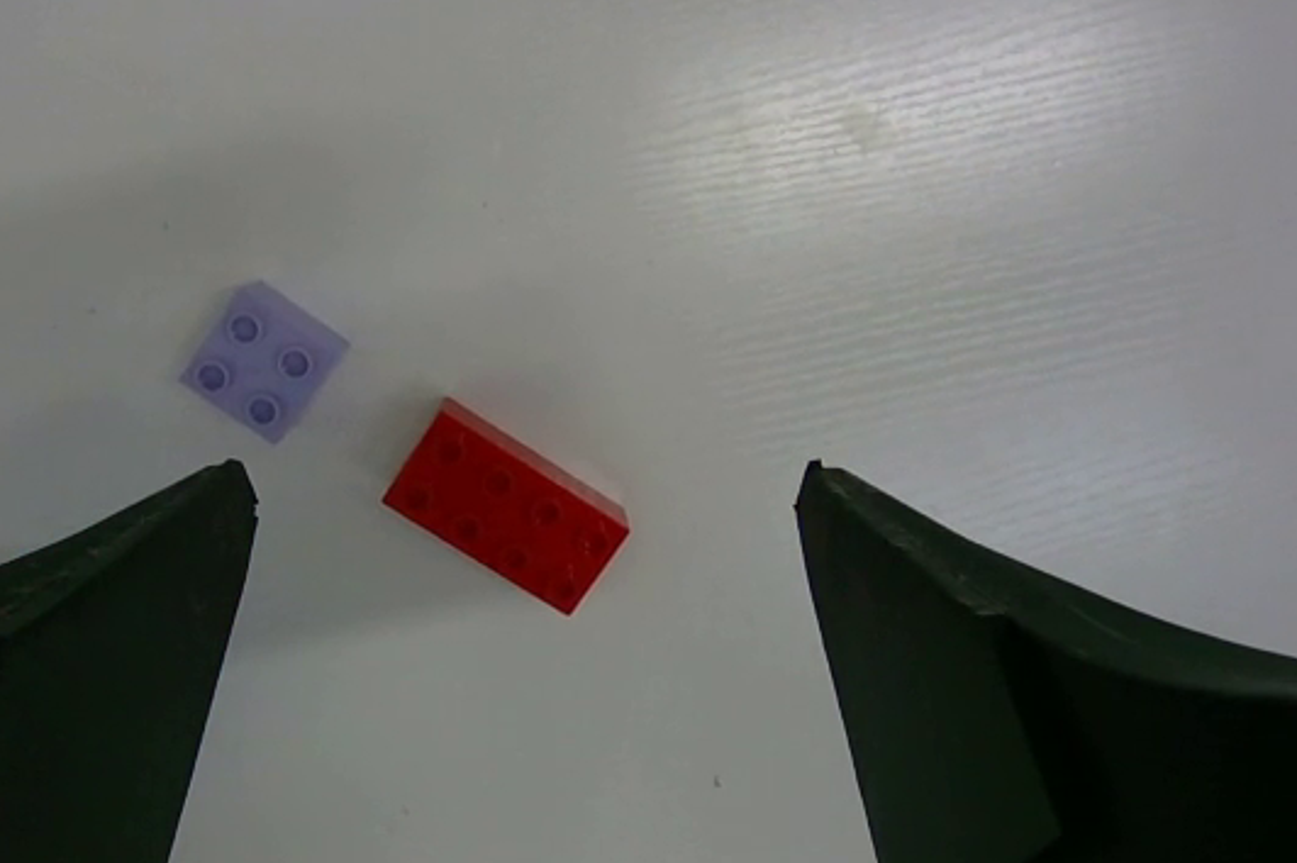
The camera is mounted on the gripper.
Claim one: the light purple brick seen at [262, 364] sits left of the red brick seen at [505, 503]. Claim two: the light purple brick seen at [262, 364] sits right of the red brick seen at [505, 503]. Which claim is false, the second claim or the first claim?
The second claim.
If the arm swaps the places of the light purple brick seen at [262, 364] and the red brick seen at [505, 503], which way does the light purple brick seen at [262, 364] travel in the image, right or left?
Right.
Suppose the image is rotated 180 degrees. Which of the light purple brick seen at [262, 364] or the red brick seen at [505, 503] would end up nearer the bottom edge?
The light purple brick.
